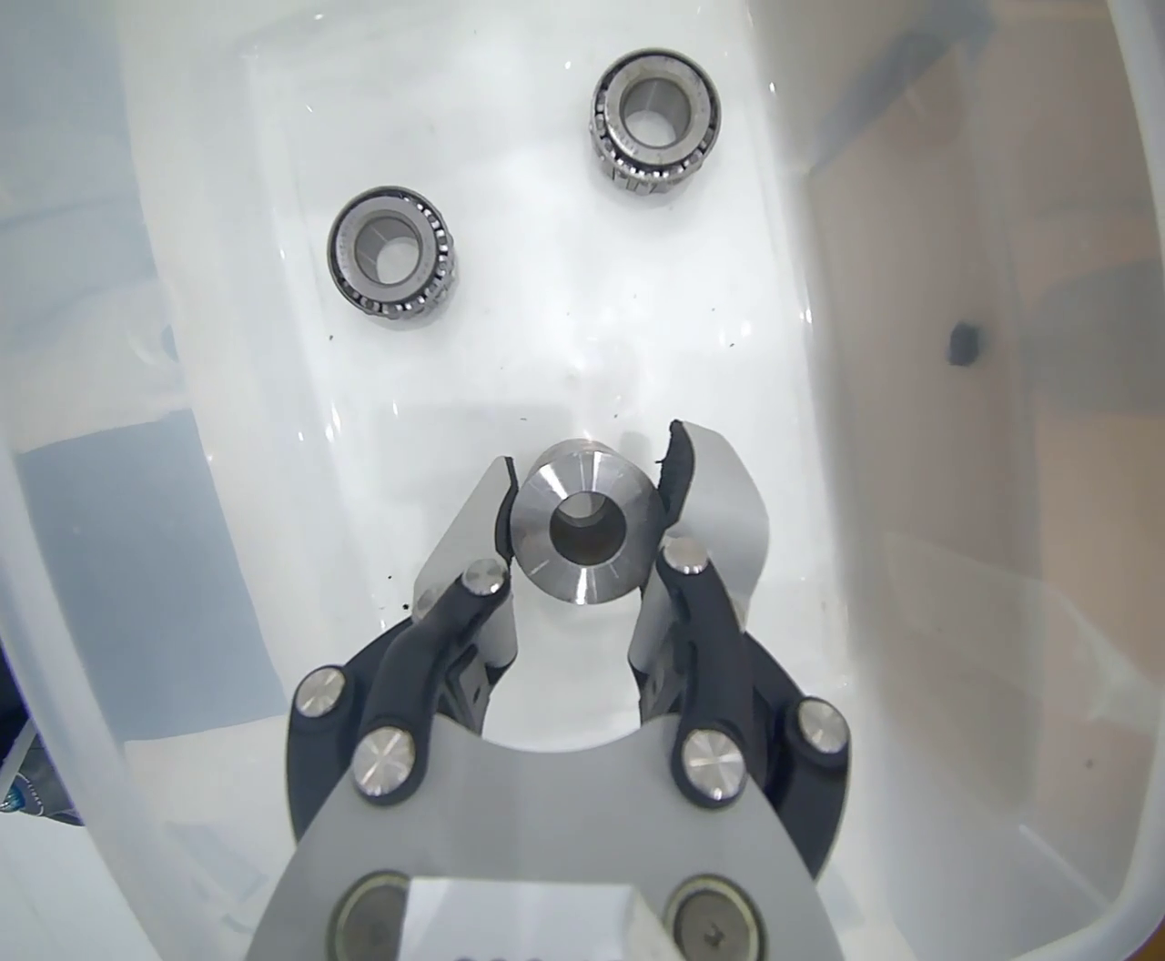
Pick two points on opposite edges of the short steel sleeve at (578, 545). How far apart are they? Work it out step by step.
True size ≈ 3.9 cm
Opposite edges: (559, 598), (612, 451)
Size in pixels = √((612 − 559)² + (598 − 451)²) = 156 px
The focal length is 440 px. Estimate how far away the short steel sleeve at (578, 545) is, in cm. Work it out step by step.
Distance from the camera = focal length × true size / size in pixels = 440 × 3.9 / 156 = 11.0 cm
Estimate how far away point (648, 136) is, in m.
0.133
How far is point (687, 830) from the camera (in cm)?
5.1
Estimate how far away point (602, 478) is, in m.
0.109
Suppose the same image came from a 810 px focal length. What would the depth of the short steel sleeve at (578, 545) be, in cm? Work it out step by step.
Distance from the camera = focal length × true size / size in pixels = 810 × 3.9 / 156 = 20.2 cm
